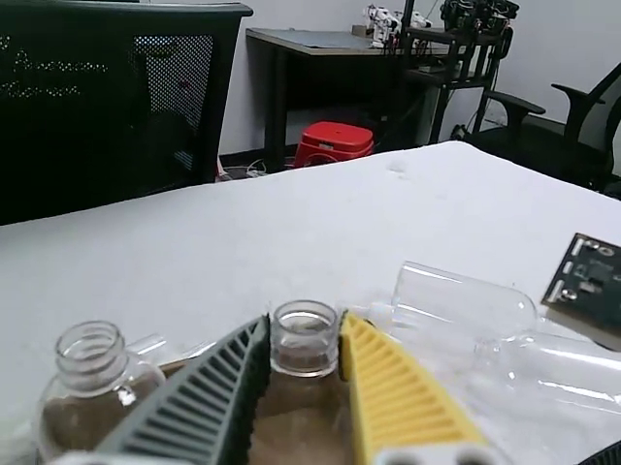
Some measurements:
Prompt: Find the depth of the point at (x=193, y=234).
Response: 15.8 inches.

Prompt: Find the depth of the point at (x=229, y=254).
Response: 15.0 inches.

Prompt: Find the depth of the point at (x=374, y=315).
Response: 12.9 inches.

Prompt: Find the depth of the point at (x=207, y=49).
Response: 19.9 inches.

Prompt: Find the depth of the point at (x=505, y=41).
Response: 68.2 inches.

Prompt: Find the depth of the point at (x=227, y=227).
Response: 16.5 inches.

